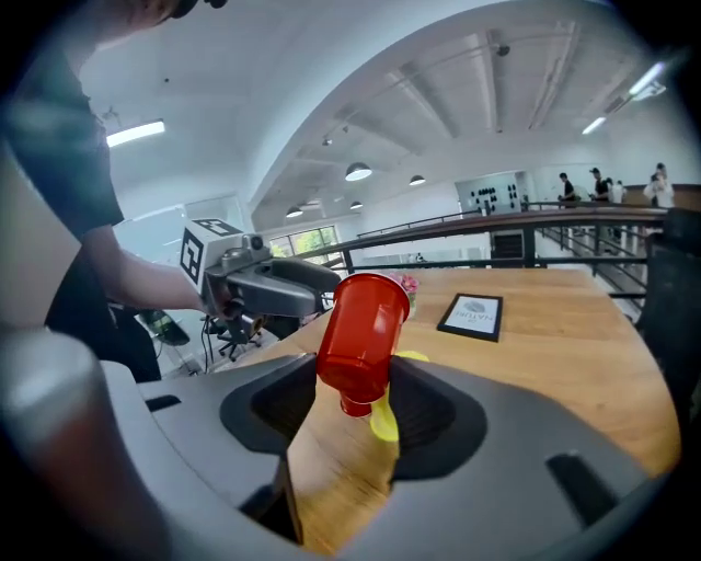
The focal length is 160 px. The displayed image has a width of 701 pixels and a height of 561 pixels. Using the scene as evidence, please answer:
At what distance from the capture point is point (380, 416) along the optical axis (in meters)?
0.192

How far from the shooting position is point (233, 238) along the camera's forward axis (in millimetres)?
173

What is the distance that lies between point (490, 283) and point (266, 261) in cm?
71.2

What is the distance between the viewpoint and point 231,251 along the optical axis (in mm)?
168

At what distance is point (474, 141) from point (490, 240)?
2.867m

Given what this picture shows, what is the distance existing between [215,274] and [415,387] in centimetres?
19.3

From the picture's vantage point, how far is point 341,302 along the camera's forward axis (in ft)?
0.374

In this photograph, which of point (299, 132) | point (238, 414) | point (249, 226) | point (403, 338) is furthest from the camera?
point (249, 226)

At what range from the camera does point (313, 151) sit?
3.242 metres

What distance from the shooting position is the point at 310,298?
0.135 metres

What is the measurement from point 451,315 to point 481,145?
5.792 meters

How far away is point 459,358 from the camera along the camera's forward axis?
289 millimetres

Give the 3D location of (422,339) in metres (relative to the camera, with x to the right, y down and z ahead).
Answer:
(0.175, 0.159, 0.384)

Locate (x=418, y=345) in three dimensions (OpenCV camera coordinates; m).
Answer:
(0.160, 0.168, 0.367)

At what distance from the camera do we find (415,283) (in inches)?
17.62

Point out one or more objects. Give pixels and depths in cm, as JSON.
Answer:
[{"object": "glossy red cup", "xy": [363, 335], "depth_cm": 9.8}]

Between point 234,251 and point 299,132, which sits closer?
point 234,251

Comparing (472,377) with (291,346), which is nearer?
(472,377)
